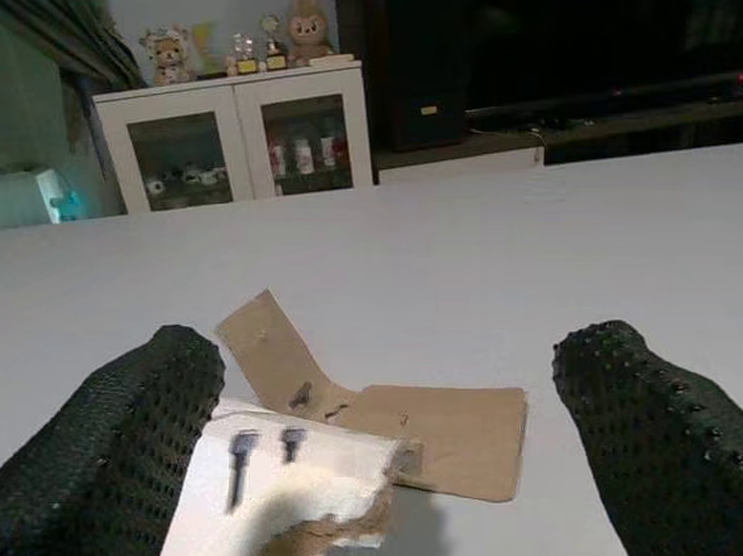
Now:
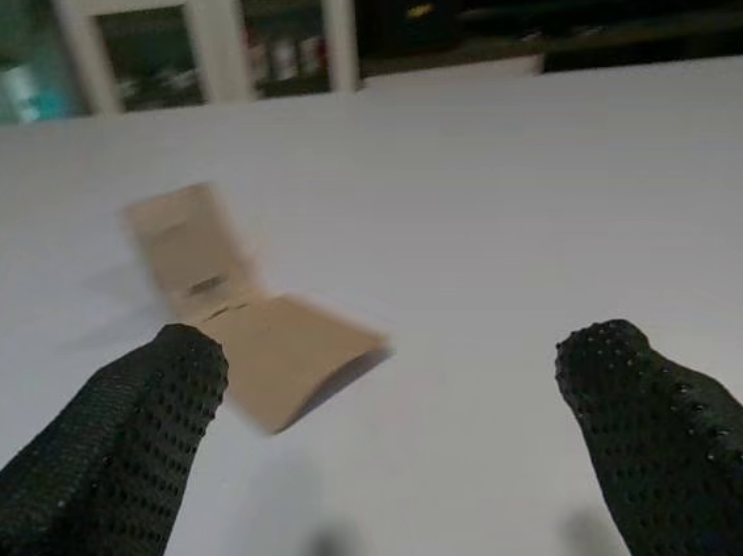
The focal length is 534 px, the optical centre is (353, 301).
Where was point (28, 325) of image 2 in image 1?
hidden
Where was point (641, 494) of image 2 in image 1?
on the gripper
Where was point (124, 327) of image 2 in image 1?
hidden
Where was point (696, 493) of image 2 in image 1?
on the gripper
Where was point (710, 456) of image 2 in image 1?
on the gripper
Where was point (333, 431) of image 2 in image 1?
[487, 544]
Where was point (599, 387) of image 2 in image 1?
on the gripper
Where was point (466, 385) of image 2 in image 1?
hidden
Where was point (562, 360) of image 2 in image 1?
on the gripper
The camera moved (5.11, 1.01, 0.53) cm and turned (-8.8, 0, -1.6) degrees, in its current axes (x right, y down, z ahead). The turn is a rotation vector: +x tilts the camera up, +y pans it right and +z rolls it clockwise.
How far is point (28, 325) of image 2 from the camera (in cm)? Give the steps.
Same point in image 1: hidden, so can't triangulate
Depth ≈ 26.7 cm
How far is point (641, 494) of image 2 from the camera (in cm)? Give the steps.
Same point in image 1: it moves with the camera, so can't triangulate
Depth ≈ 7.9 cm
